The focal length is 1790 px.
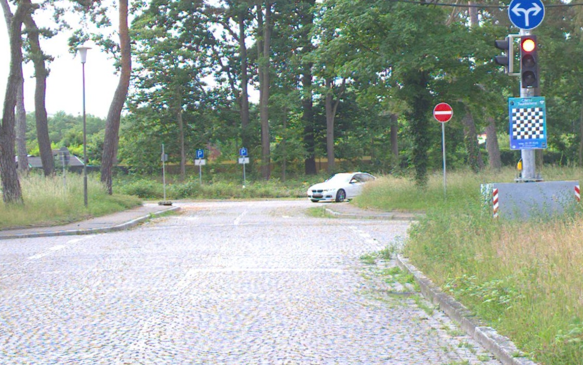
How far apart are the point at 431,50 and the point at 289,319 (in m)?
40.1

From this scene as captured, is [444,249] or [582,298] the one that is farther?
[444,249]

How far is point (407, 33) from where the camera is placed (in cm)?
5653

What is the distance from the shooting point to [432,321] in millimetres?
18416

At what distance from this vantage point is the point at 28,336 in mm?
16616

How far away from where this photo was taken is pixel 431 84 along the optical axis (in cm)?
5960

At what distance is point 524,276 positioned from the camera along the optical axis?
1759 centimetres

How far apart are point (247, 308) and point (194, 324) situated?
6.39 feet

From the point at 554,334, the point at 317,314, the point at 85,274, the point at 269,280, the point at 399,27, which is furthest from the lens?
the point at 399,27

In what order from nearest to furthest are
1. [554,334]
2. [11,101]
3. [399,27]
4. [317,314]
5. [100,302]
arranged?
[554,334]
[317,314]
[100,302]
[11,101]
[399,27]

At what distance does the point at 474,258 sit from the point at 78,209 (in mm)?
33565

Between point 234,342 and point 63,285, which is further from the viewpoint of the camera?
point 63,285

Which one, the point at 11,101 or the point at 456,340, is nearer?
the point at 456,340

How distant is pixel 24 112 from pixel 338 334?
125 feet

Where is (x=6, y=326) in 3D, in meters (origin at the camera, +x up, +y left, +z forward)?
(-1.41, 2.84, 17.82)

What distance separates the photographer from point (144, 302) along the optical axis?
64.9ft

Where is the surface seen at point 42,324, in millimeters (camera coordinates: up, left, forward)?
(-1390, 2452, 17612)

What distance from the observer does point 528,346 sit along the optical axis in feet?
47.5

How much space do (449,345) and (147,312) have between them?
3.87 meters

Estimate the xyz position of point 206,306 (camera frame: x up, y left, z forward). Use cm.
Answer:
(-130, 90, 1906)

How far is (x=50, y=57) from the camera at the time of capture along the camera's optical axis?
216ft

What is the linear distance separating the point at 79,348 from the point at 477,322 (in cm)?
439

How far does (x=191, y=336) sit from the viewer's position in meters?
15.9
